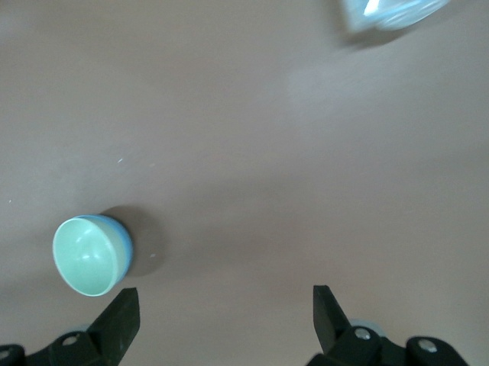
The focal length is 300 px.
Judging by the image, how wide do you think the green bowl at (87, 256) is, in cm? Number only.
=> 12.5
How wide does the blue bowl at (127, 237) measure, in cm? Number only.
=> 12.5
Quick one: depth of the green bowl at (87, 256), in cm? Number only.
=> 51.6
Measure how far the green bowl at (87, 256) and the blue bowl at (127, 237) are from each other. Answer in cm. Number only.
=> 8.7
